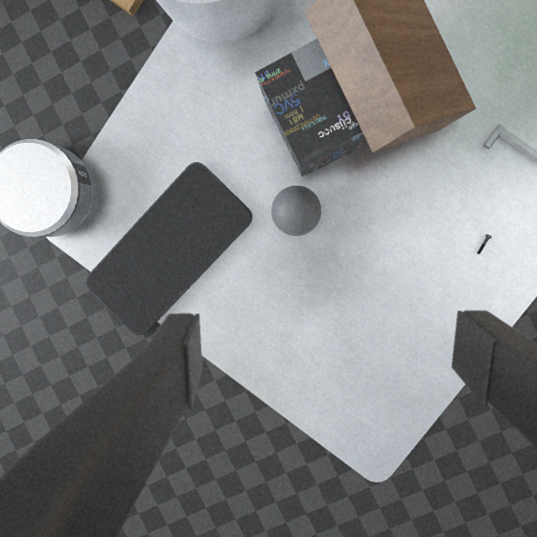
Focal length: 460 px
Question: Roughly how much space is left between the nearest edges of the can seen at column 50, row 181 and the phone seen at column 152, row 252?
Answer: 4 centimeters

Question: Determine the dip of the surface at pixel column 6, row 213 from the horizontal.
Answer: 0 degrees

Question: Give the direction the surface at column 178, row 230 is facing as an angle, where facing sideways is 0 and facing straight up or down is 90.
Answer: 90 degrees

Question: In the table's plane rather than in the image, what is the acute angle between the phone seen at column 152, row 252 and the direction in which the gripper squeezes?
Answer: 45 degrees

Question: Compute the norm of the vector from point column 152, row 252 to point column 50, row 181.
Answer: 10 centimeters

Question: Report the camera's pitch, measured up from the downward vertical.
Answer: 6 degrees

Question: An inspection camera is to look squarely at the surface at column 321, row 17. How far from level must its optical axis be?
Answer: 47 degrees

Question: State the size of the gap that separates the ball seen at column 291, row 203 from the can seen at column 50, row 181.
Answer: 17 centimeters

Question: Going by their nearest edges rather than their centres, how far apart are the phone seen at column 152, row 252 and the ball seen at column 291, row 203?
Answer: 2 centimeters

